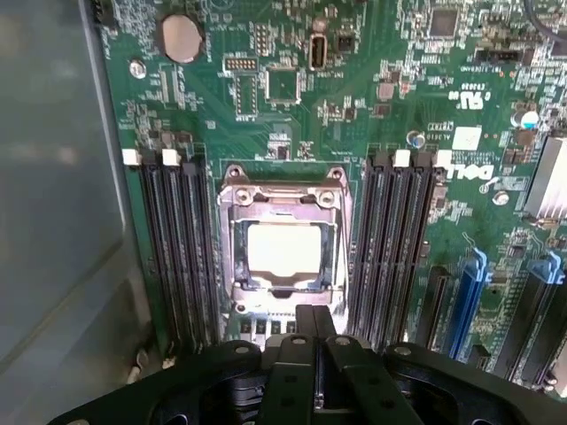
- cpu cover (x, y): column 332, row 257
- the spot at pixel column 183, row 90 depth (cm): 17.6
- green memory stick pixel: Not in frame
- the spot at pixel column 271, row 393 camera distance (cm): 7.9
